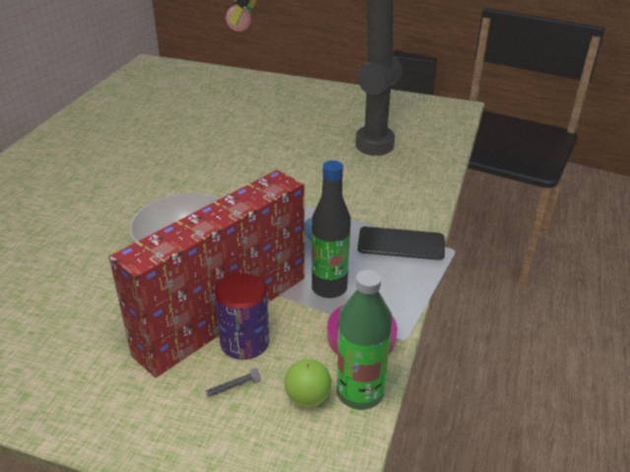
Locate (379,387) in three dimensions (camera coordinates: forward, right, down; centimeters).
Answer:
(88.7, 8.6, 20.2)

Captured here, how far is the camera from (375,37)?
131.1 centimetres

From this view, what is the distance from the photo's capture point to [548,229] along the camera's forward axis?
108.70 inches

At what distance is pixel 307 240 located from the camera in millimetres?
1201

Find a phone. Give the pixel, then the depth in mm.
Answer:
(402,243), 1183 mm

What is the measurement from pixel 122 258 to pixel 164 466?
0.27 m

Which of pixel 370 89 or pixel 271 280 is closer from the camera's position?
pixel 271 280

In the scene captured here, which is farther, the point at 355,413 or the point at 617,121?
the point at 617,121

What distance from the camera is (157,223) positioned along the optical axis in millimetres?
1196

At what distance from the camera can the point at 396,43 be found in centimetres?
329.5

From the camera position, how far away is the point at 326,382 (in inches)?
34.68

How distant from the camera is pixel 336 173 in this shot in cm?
95.4

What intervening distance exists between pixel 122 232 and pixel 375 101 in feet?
1.89

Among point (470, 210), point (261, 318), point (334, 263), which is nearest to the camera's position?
point (261, 318)

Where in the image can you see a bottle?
(363,344)

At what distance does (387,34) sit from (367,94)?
0.444 feet

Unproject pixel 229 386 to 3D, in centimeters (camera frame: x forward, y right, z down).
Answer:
(91.7, -11.7, 20.8)

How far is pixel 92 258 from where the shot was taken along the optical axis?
115.6 cm

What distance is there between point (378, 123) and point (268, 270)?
1.733 ft
